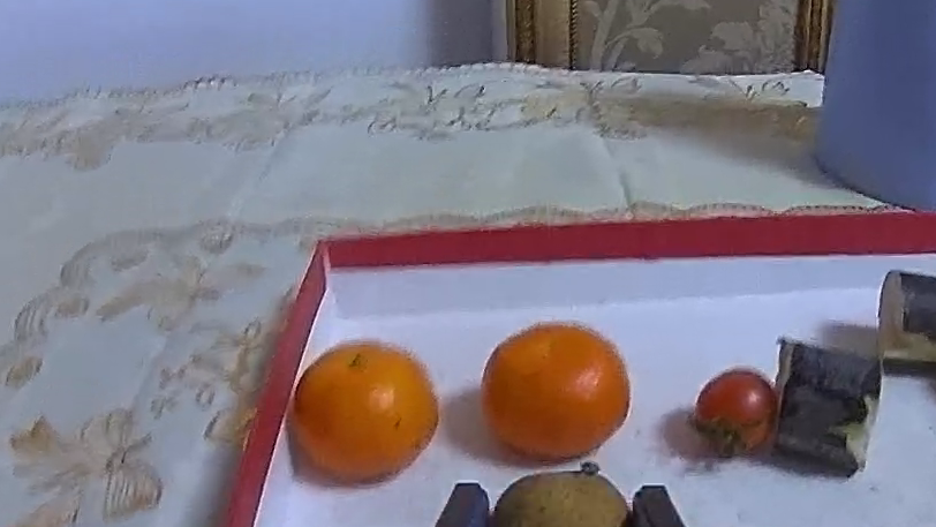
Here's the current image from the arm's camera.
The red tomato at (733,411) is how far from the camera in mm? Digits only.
258

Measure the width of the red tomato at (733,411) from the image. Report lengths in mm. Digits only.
26

